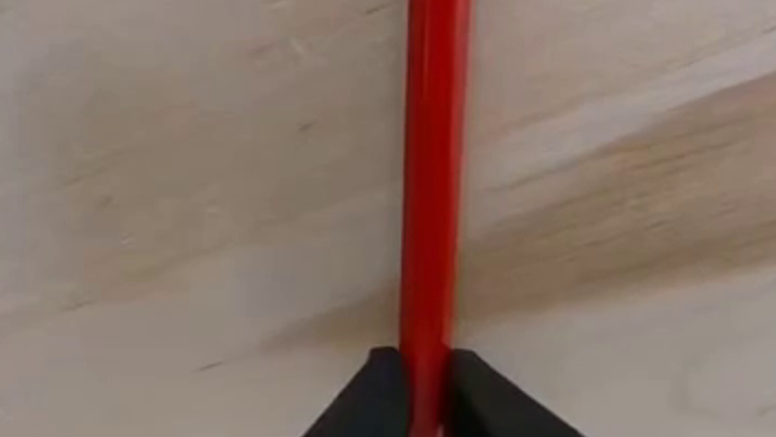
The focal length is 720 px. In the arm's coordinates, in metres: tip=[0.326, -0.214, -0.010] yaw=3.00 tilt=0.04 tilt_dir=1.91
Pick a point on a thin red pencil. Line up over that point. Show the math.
Thin red pencil: at (426, 252)
Spot straight below the gripper: (436, 382)
Offset right in the picture ≈ -0.002 m
Offset up in the picture ≈ 0.024 m
Picture right, in the arm's axes = (cos(yaw), sin(yaw)) = (cos(3.00), sin(3.00)) = (-0.990, 0.141)
Picture up, in the arm's axes = (-sin(yaw), cos(yaw)) = (-0.141, -0.990)
Move = offset right · picture right + offset up · picture up = -0.002 · (-0.990, 0.141) + 0.024 · (-0.141, -0.990) = (-0.001, -0.024) m
Goal = tip + move = (0.326, -0.214) + (-0.001, -0.024) = (0.325, -0.238) m
Length of the move = √((-0.001)² + (-0.024)²) = 0.024 m
Lined up before moving (within 0.02 m)? 0.024 ≥ 0.02, so no
